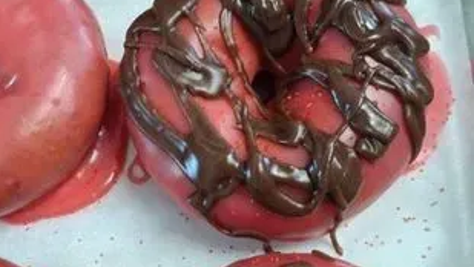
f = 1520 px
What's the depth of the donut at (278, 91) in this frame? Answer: 498 millimetres
